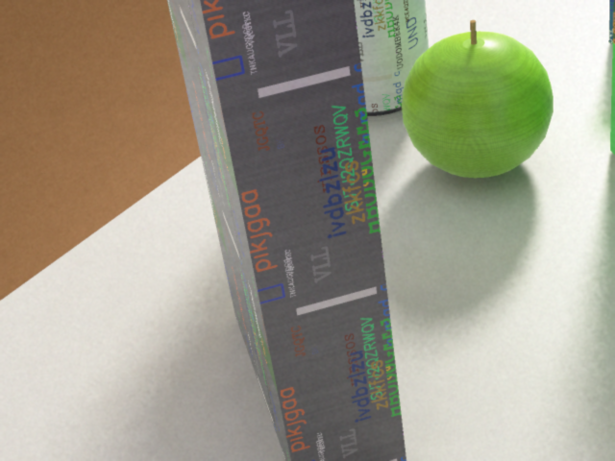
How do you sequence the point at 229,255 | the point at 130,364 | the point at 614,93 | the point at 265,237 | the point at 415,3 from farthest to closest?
the point at 415,3 → the point at 614,93 → the point at 130,364 → the point at 229,255 → the point at 265,237

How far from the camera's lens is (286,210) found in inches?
13.15

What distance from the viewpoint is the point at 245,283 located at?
38.3cm

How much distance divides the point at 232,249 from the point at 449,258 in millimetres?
119

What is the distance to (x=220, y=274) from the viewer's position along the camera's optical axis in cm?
49.9

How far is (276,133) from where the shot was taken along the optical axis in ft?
1.048

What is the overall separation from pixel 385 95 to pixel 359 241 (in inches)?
9.11

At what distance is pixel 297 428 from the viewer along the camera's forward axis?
0.382 meters

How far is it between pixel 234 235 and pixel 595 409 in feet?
0.456

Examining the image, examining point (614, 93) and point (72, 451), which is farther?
point (614, 93)

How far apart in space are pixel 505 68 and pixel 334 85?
19.4 cm

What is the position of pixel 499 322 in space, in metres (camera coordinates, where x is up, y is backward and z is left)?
(-0.034, -0.455, -0.071)

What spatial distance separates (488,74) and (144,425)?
0.634 feet

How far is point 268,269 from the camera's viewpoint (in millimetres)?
344

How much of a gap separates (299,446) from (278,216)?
8.9cm

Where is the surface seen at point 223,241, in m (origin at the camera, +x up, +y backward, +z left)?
(-0.004, -0.432, 0.030)

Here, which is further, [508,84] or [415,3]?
[415,3]

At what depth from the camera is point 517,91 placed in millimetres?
492

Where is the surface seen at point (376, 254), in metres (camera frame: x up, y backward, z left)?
(-0.007, -0.351, -0.020)

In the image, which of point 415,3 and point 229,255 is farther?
point 415,3

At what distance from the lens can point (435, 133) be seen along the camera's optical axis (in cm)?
50.1

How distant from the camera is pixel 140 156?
197.1cm

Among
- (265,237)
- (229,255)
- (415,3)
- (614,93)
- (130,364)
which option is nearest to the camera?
(265,237)
